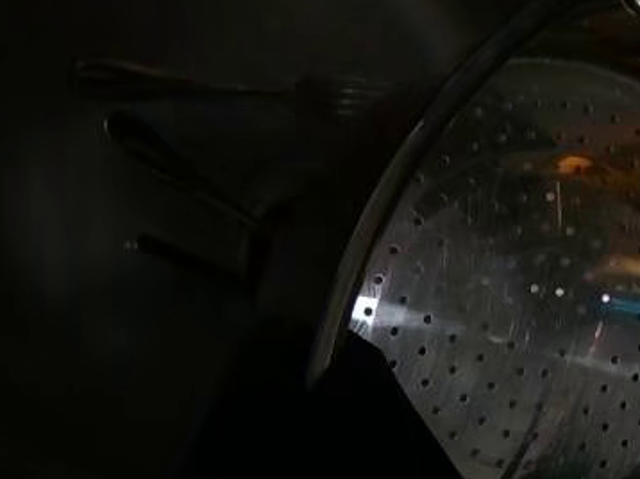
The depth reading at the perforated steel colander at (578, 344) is 7.4 inches.
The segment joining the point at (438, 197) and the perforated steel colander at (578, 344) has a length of 2.1 inches.
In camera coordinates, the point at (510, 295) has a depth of 7.1 inches.
